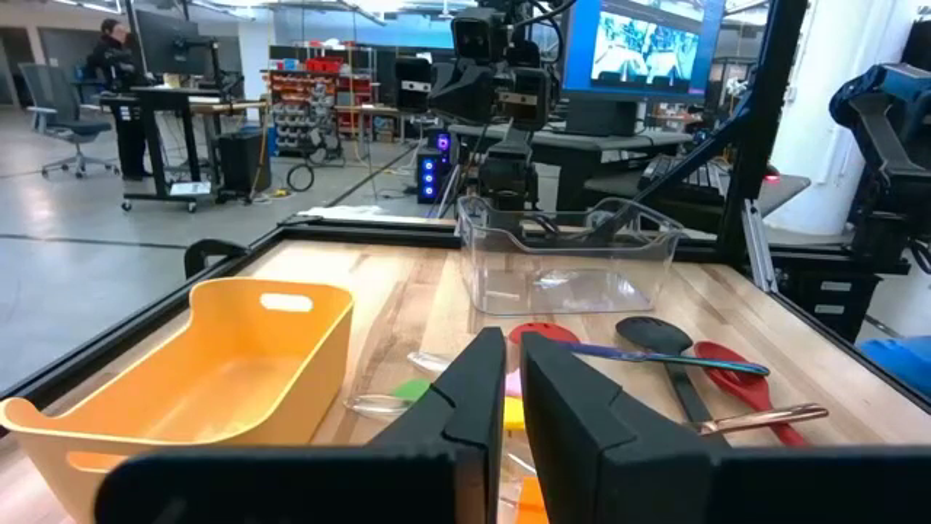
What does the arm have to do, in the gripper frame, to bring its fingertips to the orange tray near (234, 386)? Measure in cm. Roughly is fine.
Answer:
left by 21 cm, down by 18 cm and forward by 24 cm
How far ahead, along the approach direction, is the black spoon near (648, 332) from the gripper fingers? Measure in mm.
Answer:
364 mm
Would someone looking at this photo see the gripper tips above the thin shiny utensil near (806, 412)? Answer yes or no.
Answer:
yes
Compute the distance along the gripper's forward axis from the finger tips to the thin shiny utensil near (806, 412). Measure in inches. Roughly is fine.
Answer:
9 in
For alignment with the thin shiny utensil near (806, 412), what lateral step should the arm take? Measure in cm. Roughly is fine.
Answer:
right by 26 cm
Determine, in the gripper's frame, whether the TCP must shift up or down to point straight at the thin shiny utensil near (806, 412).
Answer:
down
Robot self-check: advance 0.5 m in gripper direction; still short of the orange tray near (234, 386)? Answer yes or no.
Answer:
no
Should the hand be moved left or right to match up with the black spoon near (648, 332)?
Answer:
right
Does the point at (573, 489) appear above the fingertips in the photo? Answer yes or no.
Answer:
no
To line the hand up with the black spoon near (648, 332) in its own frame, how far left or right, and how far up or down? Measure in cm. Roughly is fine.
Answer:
right by 18 cm and down by 19 cm
